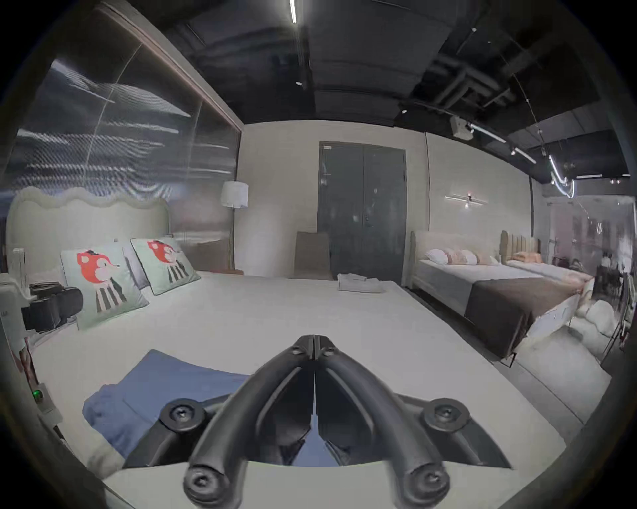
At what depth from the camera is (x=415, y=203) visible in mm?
2792

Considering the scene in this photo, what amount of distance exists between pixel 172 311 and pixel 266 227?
2311 millimetres

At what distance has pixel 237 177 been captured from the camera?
2778 millimetres

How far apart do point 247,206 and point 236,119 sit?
150.5 centimetres

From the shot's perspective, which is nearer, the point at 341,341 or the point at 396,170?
the point at 341,341

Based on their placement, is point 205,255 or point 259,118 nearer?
point 205,255

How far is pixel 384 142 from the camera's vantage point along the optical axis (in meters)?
2.67

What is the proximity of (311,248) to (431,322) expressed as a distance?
1.52 metres

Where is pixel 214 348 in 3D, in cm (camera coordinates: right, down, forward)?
(-32.4, 28.8, 48.5)

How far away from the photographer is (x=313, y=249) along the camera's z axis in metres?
2.05

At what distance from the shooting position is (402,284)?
2.97 metres

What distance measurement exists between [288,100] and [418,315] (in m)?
3.67

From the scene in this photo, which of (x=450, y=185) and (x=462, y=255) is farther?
(x=450, y=185)

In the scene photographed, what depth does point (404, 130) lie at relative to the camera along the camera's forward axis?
8.619 ft

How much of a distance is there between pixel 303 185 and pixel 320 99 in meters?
1.37

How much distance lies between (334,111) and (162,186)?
2.62 metres

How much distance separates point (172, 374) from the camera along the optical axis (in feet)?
1.06

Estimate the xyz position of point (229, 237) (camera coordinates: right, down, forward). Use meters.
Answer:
(-1.392, -0.281, 2.745)

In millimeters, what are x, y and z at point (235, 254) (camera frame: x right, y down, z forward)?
(-1363, -22, 2891)

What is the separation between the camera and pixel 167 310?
66.0cm

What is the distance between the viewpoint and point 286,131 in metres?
2.68

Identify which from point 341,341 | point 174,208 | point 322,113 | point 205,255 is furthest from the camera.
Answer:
point 322,113

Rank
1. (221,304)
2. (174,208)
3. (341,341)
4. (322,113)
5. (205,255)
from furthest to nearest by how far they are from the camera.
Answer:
(322,113) > (205,255) > (174,208) > (221,304) > (341,341)
